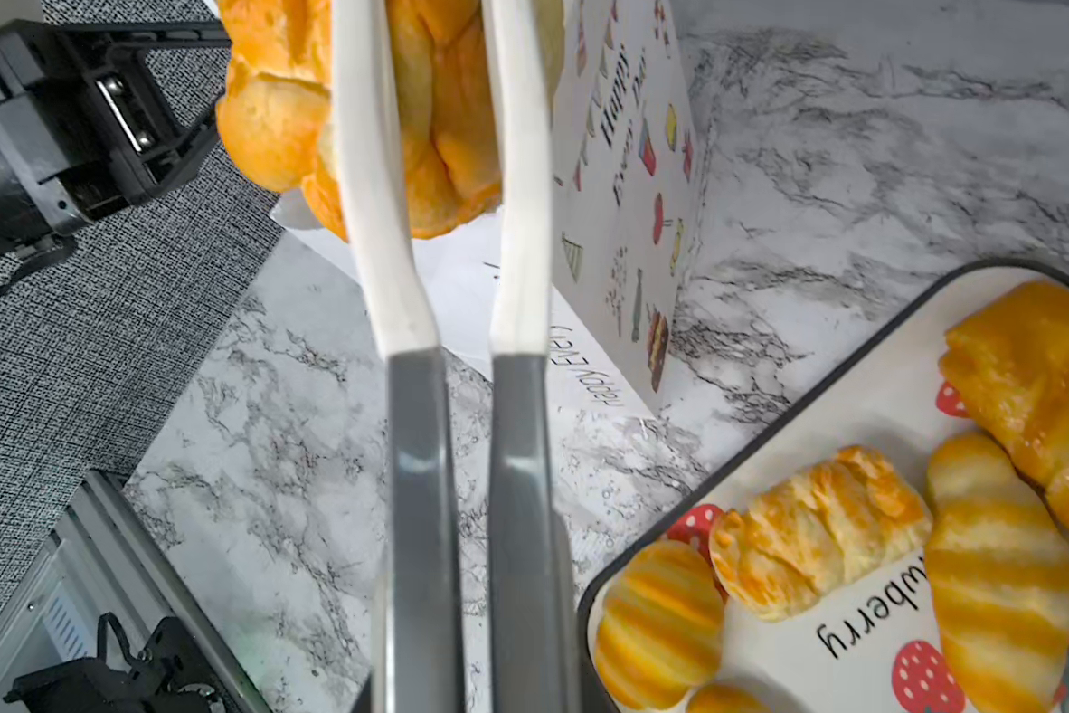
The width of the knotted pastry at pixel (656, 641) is 0.067 meters.
